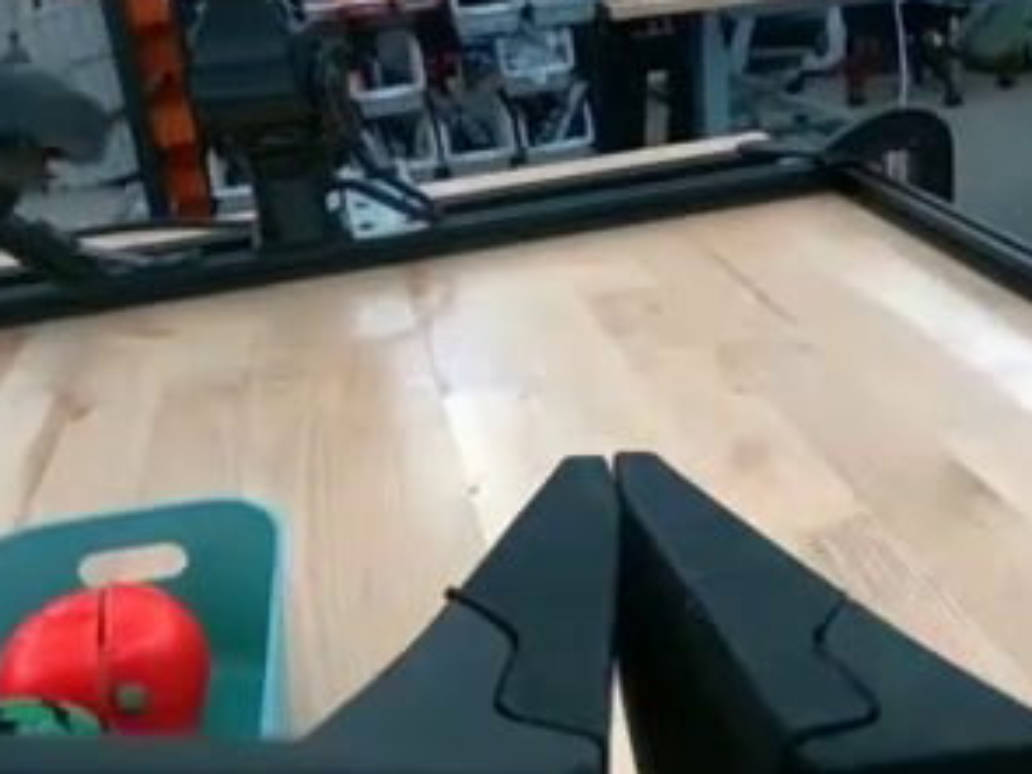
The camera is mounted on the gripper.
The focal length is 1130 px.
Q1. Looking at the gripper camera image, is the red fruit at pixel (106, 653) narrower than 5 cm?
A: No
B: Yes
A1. B

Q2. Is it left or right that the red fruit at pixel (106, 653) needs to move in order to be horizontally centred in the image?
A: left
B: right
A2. B

